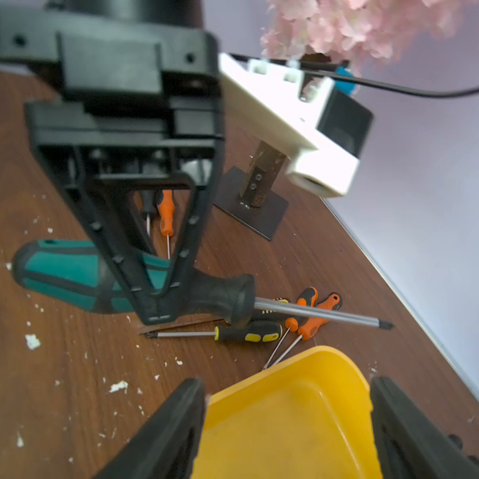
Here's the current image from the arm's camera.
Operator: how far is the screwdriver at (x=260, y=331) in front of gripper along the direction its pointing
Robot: Approx. 198 millimeters.
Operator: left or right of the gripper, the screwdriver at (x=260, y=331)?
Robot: It's left for the screwdriver at (x=260, y=331).
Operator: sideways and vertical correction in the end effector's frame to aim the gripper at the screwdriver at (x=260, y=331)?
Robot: The gripper should go 27 millimeters left and 164 millimeters down.
